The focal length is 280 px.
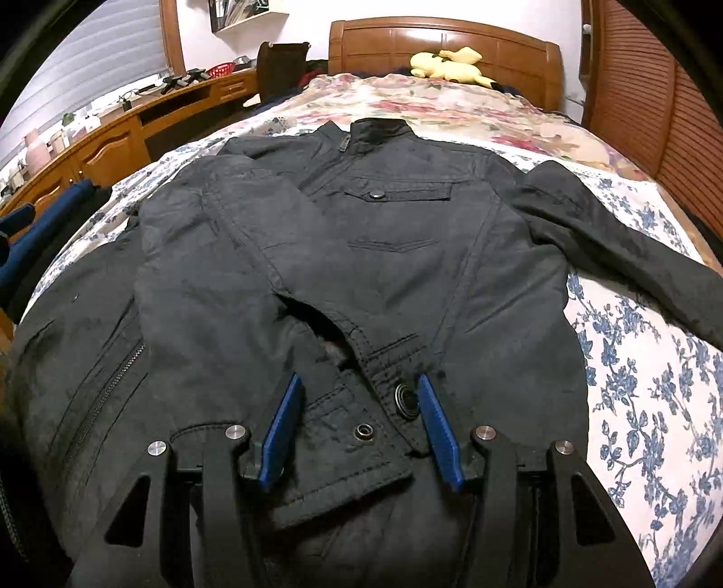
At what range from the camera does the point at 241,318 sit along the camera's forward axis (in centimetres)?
13.0

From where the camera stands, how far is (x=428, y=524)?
7.5 centimetres

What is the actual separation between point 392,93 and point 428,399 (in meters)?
1.285

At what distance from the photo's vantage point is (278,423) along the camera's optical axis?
76mm

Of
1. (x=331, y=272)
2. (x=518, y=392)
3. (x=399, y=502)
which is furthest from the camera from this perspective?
(x=331, y=272)

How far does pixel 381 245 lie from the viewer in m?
0.182

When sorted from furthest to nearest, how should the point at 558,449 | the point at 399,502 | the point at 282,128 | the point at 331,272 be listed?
1. the point at 282,128
2. the point at 331,272
3. the point at 399,502
4. the point at 558,449

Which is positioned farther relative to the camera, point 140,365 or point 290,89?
point 290,89

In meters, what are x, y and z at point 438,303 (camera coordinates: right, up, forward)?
(0.040, 0.004, 0.150)

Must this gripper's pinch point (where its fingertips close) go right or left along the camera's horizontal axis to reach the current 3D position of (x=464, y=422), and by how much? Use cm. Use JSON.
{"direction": "right", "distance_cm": 2.9}

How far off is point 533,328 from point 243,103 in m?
1.886

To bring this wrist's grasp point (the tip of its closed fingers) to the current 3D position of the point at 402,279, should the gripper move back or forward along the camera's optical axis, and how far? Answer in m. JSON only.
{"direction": "forward", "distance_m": 0.030}

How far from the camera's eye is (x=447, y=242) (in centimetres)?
17.9

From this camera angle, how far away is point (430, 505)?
8.0cm

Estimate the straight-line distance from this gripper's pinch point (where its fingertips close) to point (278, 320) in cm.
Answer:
5.4

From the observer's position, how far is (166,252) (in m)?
0.166

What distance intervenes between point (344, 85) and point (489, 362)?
1495 mm

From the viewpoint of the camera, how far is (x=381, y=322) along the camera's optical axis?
121 millimetres

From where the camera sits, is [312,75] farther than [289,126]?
Yes

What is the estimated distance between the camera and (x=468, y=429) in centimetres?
7.4

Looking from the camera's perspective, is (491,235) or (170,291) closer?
(170,291)

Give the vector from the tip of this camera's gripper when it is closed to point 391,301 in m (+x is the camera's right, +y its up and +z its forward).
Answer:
(0.013, 0.042, 0.022)

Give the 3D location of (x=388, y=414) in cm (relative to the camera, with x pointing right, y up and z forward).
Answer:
(0.9, -3.9, 10.0)

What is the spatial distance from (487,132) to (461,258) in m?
0.580

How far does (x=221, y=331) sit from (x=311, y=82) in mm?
1559

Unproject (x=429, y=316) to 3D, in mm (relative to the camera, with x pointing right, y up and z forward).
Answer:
(34, -3, 146)

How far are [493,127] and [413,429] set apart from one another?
0.782 metres
